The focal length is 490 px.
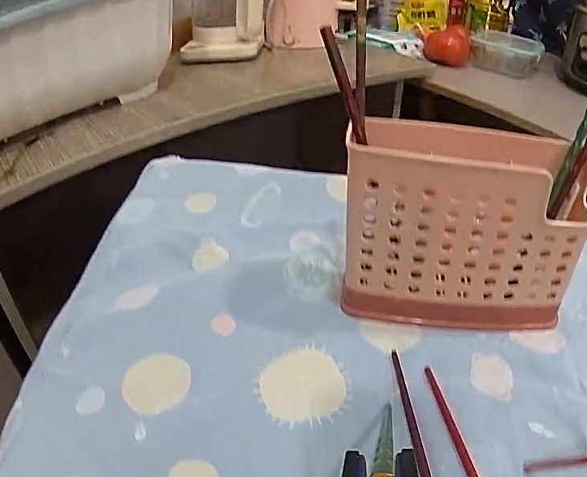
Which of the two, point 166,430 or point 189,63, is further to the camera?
point 189,63

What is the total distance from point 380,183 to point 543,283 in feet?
0.501

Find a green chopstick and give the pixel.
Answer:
(382, 469)

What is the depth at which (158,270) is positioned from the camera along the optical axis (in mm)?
433

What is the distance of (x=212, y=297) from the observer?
407 mm

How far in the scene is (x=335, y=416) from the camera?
0.311 metres

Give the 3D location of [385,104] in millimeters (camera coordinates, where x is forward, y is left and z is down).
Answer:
(909, -166, -260)

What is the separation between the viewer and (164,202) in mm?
518

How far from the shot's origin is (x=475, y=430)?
293 mm

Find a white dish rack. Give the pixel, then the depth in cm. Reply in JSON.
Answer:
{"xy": [34, 41], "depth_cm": 51.9}

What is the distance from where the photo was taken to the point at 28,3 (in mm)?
667

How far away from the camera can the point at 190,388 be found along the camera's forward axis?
332mm

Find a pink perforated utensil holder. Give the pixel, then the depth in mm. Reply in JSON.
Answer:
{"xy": [463, 233], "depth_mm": 329}

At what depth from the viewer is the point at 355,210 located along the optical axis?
0.346 m

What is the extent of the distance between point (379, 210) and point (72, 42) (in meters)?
0.475

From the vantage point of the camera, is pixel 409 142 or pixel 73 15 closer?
pixel 409 142

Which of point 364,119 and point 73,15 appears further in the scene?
point 73,15

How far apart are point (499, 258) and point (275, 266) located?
19.4cm

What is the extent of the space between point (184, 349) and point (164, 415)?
6.1 centimetres

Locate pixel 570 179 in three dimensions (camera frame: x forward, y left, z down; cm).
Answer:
(33.8, -20.9, -5.4)
